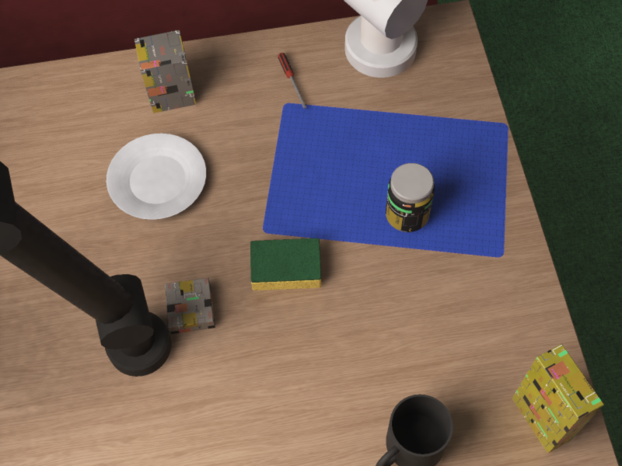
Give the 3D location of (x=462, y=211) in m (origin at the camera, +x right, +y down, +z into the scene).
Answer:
(0.245, -0.035, 1.482)

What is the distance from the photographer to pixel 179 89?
1539 mm

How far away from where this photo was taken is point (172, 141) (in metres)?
1.537

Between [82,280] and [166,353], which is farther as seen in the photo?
[166,353]

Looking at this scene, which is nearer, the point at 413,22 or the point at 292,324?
the point at 292,324

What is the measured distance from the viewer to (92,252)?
1.462 metres

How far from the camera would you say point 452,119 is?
61.54 inches

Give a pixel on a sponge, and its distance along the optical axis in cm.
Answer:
(285, 264), 140.5 cm

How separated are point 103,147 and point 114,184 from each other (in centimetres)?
8.6

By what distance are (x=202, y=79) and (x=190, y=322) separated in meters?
0.470

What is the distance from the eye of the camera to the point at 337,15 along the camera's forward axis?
195.5 cm

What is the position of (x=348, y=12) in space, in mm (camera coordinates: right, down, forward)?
(80, -471, 1951)

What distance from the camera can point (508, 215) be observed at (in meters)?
1.477

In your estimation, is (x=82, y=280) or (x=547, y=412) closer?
(x=82, y=280)

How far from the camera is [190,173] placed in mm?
1514

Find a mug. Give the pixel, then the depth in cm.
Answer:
(417,432), 131.5 cm

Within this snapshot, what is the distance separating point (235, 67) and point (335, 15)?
41.5cm

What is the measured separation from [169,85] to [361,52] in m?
0.335

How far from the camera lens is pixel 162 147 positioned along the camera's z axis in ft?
5.043
